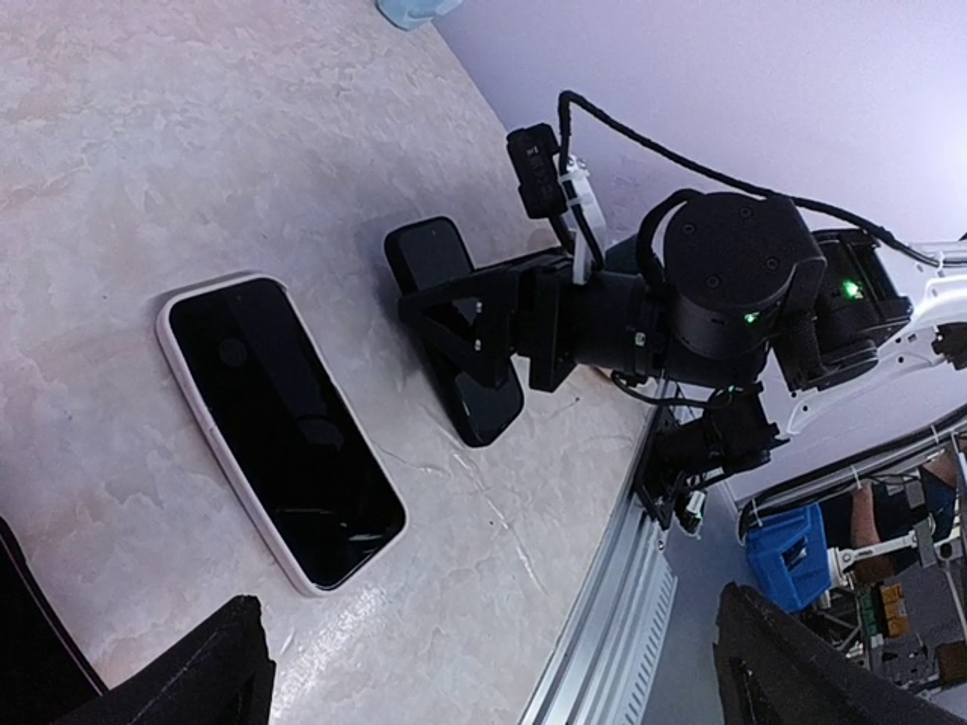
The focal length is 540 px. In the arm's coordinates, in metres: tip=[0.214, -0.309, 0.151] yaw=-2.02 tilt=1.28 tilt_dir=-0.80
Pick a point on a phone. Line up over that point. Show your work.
Phone: pixel (290, 446)
Going straight down, the gripper lands at: (215, 648)
Offset right in the image ~ 0.013 m
Offset up in the image ~ 0.094 m
Image right, in the arm's axes = (cos(yaw), sin(yaw)) = (cos(-2.02), sin(-2.02)) = (-0.434, -0.901)
Image up, in the arm's axes = (-sin(yaw), cos(yaw)) = (0.901, -0.434)
Move = offset right * image right + offset up * image up = 0.013 * (-0.434, -0.901) + 0.094 * (0.901, -0.434) = (0.079, -0.053) m
New position = tip + move = (0.214, -0.309) + (0.079, -0.053) = (0.293, -0.362) m
Distance to move = sqrt(0.079**2 + (-0.053)**2) = 0.095 m
Lined up before moving (within 0.02 m)? 0.095 >= 0.02, so no
